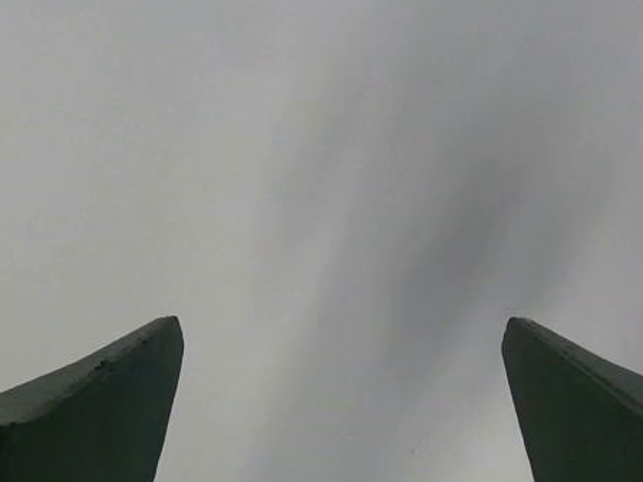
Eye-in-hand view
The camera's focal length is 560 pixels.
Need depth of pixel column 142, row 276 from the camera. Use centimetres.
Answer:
It's 34.0cm away.
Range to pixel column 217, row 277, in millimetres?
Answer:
Pixel column 217, row 277 sits about 325mm away.
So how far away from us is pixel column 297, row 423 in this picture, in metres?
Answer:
The depth is 0.310m.
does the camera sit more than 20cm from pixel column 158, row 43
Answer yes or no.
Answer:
yes
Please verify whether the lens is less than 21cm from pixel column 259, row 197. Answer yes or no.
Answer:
no
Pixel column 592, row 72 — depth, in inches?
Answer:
Close to 11.1in.
